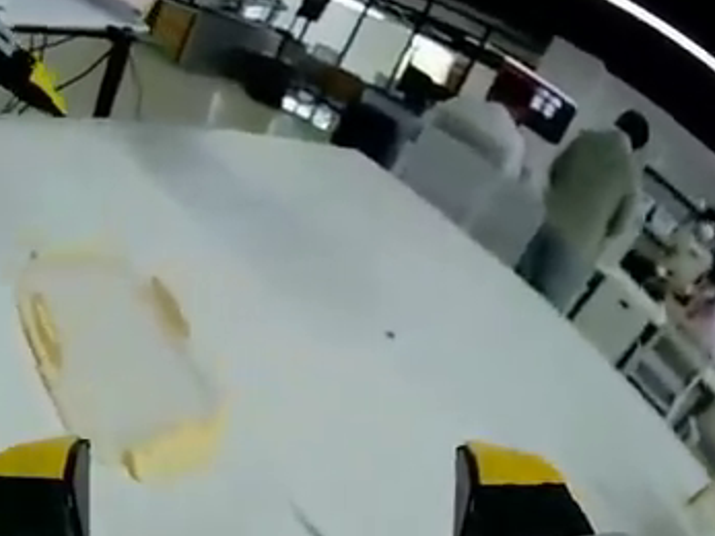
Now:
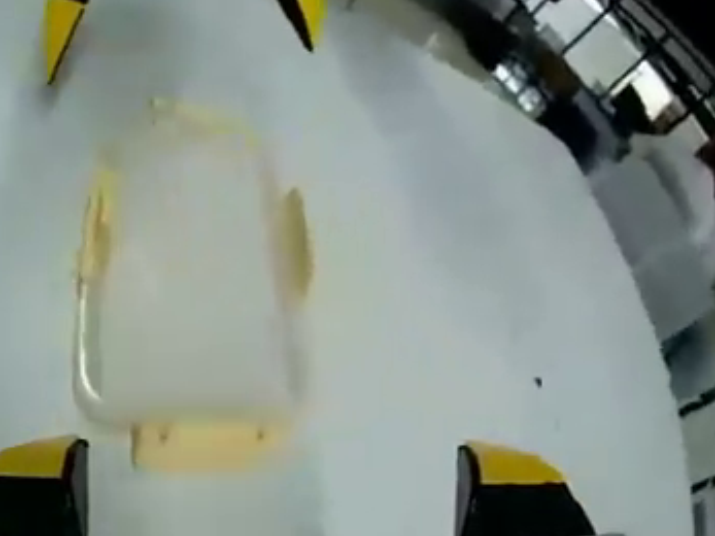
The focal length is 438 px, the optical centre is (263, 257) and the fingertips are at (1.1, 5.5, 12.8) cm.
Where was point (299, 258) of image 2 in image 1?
[176, 318]
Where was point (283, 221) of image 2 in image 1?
[156, 298]
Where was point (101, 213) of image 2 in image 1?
[42, 332]
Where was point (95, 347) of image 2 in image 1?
[69, 419]
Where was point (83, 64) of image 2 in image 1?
out of view
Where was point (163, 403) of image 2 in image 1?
[127, 440]
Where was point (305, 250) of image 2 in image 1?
[178, 311]
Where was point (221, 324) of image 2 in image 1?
[145, 378]
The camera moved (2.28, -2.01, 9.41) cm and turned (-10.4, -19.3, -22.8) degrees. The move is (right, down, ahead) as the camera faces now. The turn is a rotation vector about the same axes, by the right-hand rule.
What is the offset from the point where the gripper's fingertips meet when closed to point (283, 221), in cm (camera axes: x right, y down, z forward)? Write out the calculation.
Match in image 1: (156, 298)
Lens distortion: too large to triangulate
Depth by eye ≈ 23.0 cm
Right of the camera = (x - centre x) · depth / focal length = (283 - 263) · 23.0 / 438 = 1.1 cm
Down from the camera = (y - centre y) · depth / focal length = (221 - 257) · 23.0 / 438 = -1.9 cm
From the fingertips = (right, down, depth) - fingertips = (1.1, -1.9, 23.0) - (1.1, 5.5, 12.8) = (0.0, -7.4, 10.2) cm
Would closing now pinch that exact spot? no
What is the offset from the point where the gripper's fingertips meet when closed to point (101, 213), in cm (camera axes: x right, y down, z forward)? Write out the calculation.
Match in image 1: (42, 332)
Lens distortion: too large to triangulate
Depth by eye ≈ 18.5 cm
Right of the camera ≈ -7.2 cm
Down from the camera ≈ -2.0 cm
From the fingertips = (right, down, depth) - fingertips = (-7.2, -2.0, 18.5) - (1.1, 5.5, 12.8) = (-8.3, -7.5, 5.7) cm
Would closing now pinch that exact spot? no
